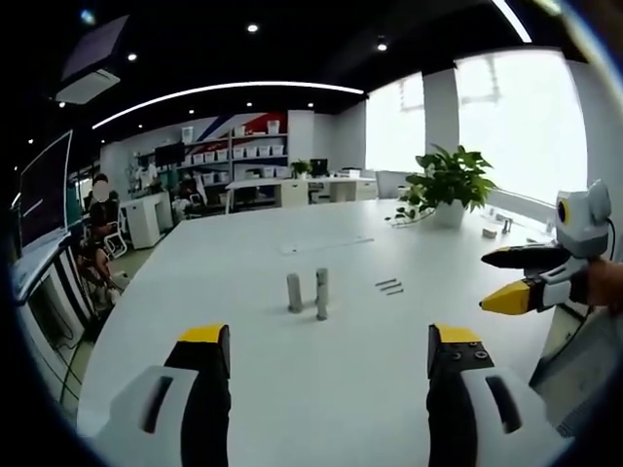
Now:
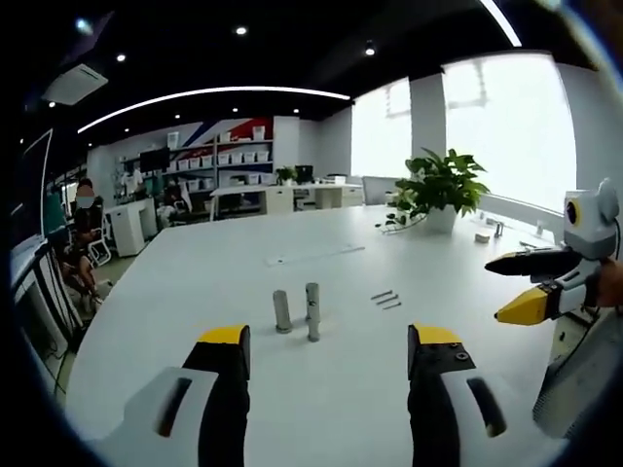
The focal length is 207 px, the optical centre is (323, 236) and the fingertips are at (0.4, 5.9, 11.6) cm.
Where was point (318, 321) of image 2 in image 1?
[326, 302]
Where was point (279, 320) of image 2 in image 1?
[292, 300]
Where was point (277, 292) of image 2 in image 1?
[291, 275]
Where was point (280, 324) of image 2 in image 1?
[293, 304]
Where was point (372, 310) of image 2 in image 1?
[376, 295]
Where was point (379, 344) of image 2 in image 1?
[380, 325]
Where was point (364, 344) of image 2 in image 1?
[367, 325]
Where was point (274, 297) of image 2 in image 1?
[287, 279]
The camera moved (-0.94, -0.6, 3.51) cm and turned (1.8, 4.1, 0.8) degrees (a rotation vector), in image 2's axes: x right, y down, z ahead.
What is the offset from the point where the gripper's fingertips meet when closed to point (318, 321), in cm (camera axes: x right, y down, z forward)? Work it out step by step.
Same point in image 1: (326, 302)
Lens distortion: too large to triangulate
Estimated depth ≈ 27.9 cm
Right of the camera ≈ -0.7 cm
Down from the camera ≈ 12.1 cm
From the fingertips = (right, down, depth) − fingertips = (-0.7, 12.1, 27.9) − (0.4, 5.9, 11.6) = (-1.1, 6.2, 16.3) cm
Would the fingertips close on that exact spot? no
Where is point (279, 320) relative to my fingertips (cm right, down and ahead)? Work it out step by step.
Same point in image 1: (292, 300)
Lens distortion: too large to triangulate
Estimated depth ≈ 27.4 cm
Right of the camera ≈ -6.3 cm
Down from the camera ≈ 12.0 cm
From the fingertips = (right, down, depth) − fingertips = (-6.3, 12.0, 27.4) − (0.4, 5.9, 11.6) = (-6.7, 6.1, 15.8) cm
Would the fingertips close on that exact spot? no
